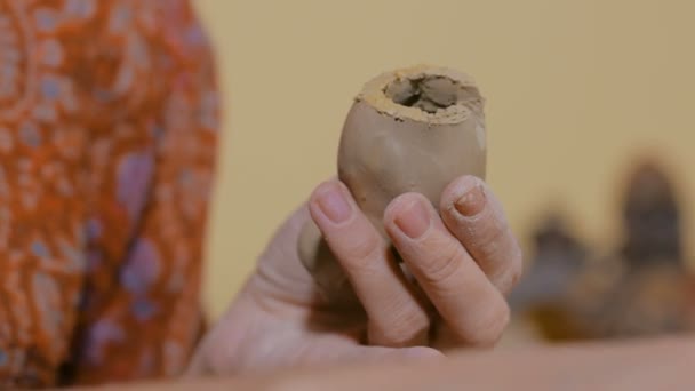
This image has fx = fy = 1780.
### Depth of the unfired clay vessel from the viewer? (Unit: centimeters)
I'd say 56.9 cm.

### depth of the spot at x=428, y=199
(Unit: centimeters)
Close to 57.3 cm.

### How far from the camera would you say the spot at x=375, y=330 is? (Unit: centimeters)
That's 61.5 cm.

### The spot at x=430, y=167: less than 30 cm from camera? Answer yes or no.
no

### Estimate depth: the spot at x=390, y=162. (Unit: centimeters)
About 57.1 cm.

